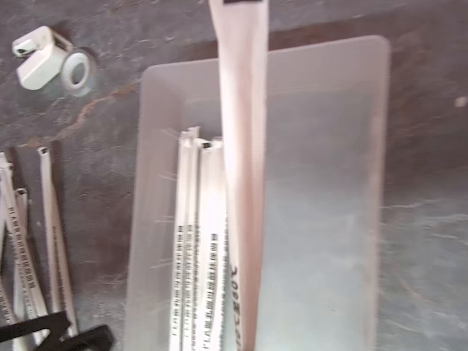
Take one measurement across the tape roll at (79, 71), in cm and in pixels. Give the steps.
Real span ≈ 4.8 cm
Opposite edges: (74, 95), (83, 50)
Span in pixels = √((83 − 74)² + (95 − 50)²) = 46 px
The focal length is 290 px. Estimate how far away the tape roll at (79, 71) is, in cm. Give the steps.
Distance from the camera = focal length × real span / span in pixels = 290 × 4.8 / 46 = 30.3 cm
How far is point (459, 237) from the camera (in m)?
0.198
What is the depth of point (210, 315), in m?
0.246
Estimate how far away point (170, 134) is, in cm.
26.3
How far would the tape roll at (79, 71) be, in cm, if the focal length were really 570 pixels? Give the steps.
Distance from the camera = focal length × real span / span in pixels = 570 × 4.8 / 46 = 59.5 cm
